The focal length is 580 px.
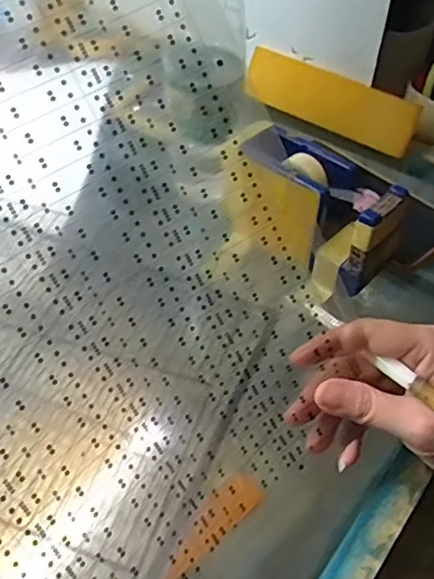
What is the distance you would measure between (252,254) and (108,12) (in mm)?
126

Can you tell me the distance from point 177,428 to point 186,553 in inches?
2.23

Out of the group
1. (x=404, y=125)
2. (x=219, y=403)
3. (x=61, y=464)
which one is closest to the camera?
(x=61, y=464)

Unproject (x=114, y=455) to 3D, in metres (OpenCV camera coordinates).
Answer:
(-0.045, 0.073, 0.252)

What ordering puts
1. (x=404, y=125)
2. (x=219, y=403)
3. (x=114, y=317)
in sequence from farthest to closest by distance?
(x=404, y=125)
(x=219, y=403)
(x=114, y=317)

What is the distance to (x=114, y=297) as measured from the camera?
10.21 inches

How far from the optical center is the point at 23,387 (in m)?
0.231

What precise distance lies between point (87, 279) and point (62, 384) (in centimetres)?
4.6

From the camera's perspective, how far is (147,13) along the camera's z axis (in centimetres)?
25.3

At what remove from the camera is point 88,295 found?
0.253m

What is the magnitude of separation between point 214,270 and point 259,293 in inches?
1.04

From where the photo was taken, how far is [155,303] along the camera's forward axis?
0.887 feet

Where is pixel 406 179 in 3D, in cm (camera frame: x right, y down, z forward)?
(19.2, -11.2, 59.2)

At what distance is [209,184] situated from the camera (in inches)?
10.81

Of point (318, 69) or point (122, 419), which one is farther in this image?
point (318, 69)

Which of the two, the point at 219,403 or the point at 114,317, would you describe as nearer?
the point at 114,317

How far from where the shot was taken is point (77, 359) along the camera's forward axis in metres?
0.248

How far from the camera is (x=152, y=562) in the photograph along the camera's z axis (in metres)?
0.256

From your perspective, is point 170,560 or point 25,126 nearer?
point 25,126

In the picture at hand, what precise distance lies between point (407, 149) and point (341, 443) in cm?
35.2

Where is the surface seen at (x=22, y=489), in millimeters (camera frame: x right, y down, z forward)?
(-76, 78, 223)

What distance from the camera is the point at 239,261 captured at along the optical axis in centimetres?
28.4

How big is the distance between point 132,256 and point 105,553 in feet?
0.421
